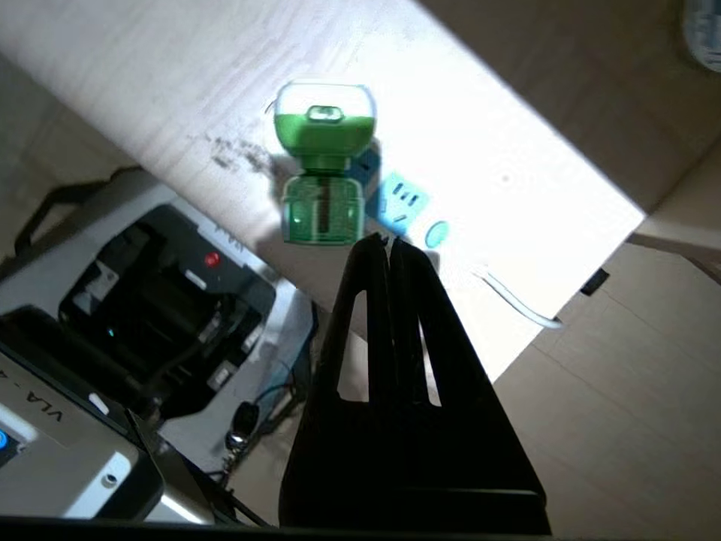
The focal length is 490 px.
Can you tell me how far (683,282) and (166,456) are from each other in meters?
1.281

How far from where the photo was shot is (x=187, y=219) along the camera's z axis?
34.96 inches

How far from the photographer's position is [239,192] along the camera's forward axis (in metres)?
0.348

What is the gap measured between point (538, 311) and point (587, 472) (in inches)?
47.66

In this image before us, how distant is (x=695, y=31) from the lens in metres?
0.316

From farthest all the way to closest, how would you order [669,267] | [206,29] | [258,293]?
[669,267] > [258,293] > [206,29]

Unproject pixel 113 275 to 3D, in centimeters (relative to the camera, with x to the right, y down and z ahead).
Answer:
(-47.3, 0.9, 90.8)

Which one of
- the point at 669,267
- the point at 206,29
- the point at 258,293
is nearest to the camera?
the point at 206,29

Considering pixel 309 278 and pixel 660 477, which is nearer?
pixel 309 278

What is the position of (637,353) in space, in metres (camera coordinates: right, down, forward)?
(0.720, 0.216, 1.282)

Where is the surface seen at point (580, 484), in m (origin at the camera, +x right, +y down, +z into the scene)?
(0.607, 0.592, 1.357)

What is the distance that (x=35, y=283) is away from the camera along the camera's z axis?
0.876 meters

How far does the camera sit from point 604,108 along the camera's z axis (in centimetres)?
35.0

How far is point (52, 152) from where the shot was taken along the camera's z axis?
1.071 meters

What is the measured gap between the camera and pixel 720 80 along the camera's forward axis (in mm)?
352

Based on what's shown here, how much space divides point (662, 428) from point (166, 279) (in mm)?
1315

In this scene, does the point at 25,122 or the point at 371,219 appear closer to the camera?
the point at 371,219

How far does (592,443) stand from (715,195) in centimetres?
120.3

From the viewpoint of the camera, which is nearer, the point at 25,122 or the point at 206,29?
the point at 206,29

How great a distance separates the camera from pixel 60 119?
1056mm

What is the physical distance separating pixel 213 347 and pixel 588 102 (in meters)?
0.789

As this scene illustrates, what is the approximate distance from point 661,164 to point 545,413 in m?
1.099

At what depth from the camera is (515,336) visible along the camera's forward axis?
0.380 m
